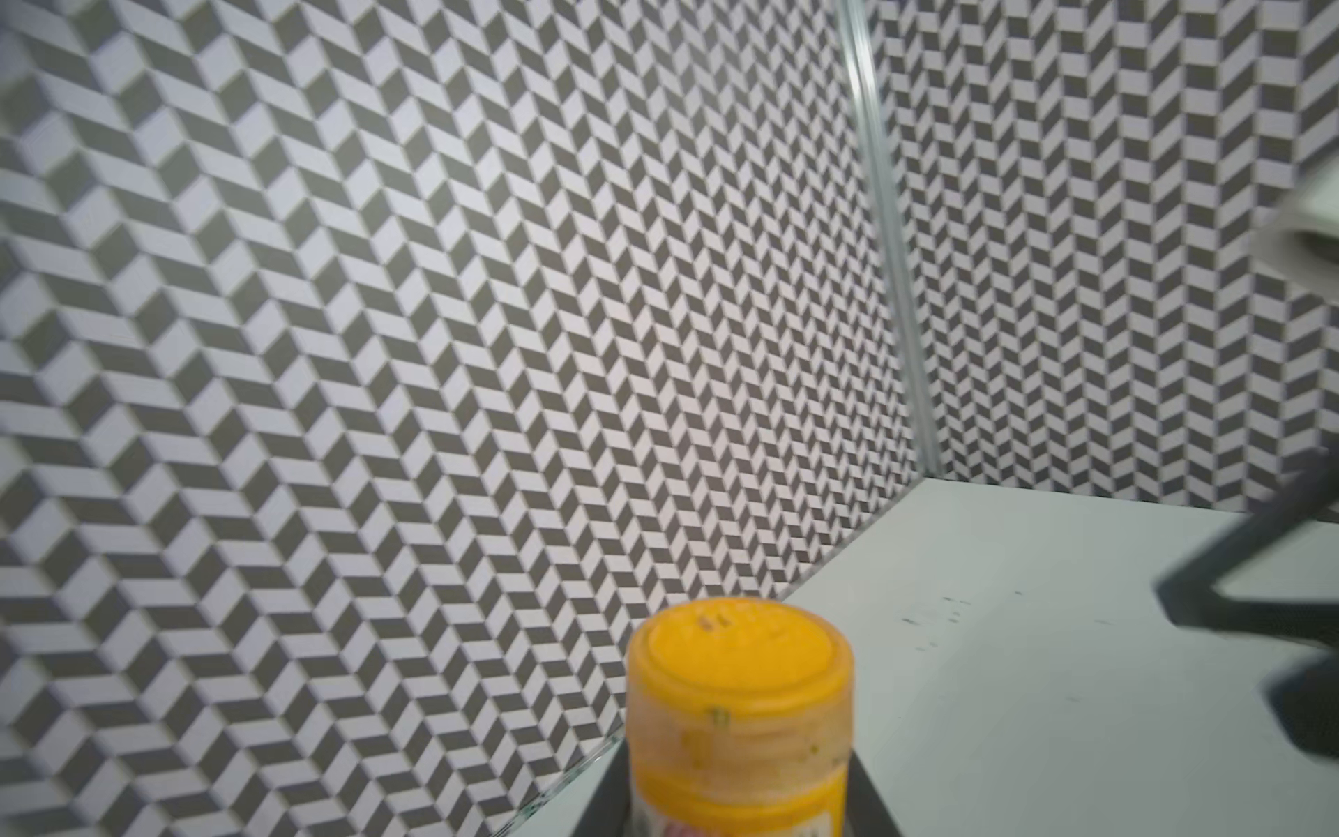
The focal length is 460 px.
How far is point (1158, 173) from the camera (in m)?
0.47
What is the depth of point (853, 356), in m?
0.68
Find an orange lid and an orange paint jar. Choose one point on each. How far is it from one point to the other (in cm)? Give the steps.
Orange lid: at (736, 646), depth ≈ 6.4 cm
Orange paint jar: at (740, 731), depth ≈ 5.6 cm
Offset in the image plane ≈ 0.6 cm
Depth offset = 6.4 - 5.6 = 0.8 cm
Distance = sqrt(offset in the image plane^2 + depth offset^2) = sqrt(0.6^2 + 0.8^2) = 1.0 cm
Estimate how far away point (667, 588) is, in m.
0.54
